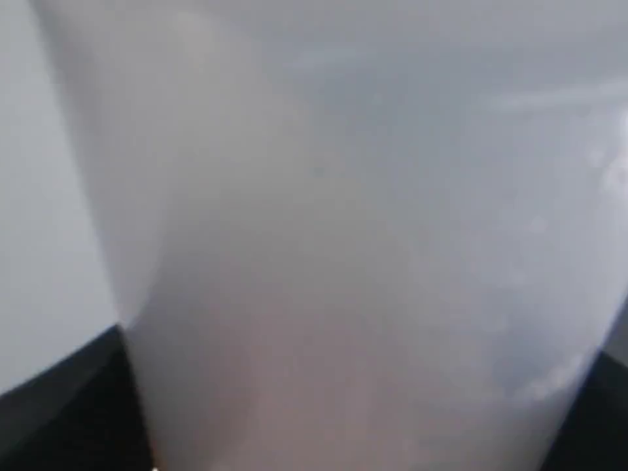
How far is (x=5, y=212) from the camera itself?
0.256 meters

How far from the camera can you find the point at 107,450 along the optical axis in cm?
9.1

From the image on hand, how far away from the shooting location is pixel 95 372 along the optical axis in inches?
3.50

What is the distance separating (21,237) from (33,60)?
0.299 feet

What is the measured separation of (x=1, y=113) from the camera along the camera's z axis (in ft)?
0.882

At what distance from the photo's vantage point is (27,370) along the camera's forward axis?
243 millimetres

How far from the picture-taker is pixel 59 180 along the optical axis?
27.7cm

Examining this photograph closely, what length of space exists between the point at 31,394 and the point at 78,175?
21.7cm

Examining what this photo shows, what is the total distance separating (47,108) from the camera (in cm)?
28.4

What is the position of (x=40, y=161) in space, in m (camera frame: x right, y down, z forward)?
(-0.125, -0.034, 0.274)

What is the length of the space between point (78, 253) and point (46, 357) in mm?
48

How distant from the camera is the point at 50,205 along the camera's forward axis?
27.1 cm

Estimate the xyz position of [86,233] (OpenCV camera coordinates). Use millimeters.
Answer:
(-106, -1, 278)

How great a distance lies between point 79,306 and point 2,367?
0.039 metres

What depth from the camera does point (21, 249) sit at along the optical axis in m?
0.256

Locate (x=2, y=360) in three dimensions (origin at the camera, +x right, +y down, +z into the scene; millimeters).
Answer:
(-122, 49, 238)
